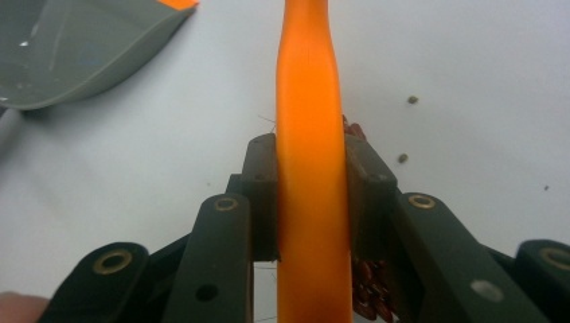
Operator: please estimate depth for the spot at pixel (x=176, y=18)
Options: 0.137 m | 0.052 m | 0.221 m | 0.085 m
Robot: 0.221 m
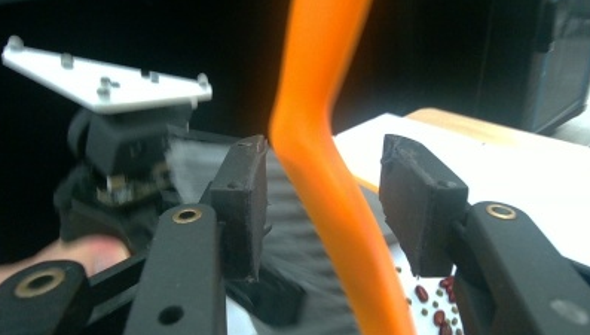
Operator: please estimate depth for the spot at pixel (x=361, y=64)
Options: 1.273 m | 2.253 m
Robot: 1.273 m
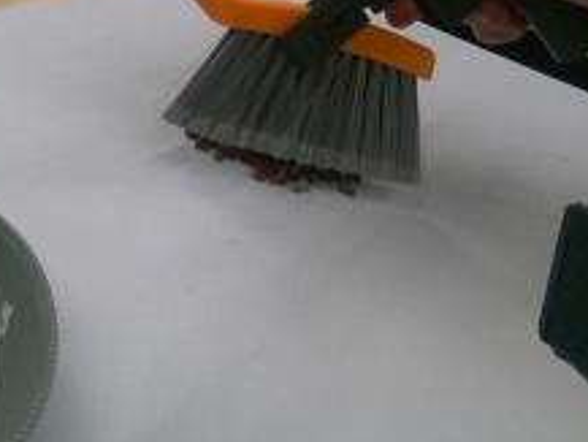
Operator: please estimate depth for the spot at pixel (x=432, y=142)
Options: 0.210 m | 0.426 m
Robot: 0.426 m
